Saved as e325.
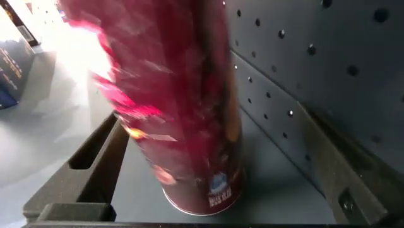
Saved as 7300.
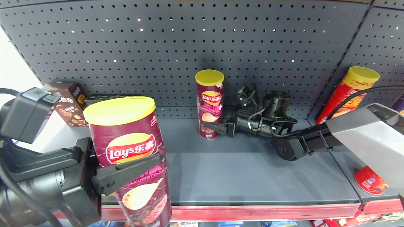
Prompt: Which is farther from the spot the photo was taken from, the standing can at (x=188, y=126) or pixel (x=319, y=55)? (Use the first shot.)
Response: pixel (x=319, y=55)

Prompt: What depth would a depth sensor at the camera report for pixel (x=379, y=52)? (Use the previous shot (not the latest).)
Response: 8.8 cm

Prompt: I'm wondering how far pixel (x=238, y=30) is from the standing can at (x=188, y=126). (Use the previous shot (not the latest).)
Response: 12.9 cm

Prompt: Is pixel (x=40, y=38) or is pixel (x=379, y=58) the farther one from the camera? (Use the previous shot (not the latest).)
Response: pixel (x=40, y=38)

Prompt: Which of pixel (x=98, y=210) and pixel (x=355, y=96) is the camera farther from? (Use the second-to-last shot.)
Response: pixel (x=355, y=96)

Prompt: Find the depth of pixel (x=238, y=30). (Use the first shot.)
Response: 18.7 cm

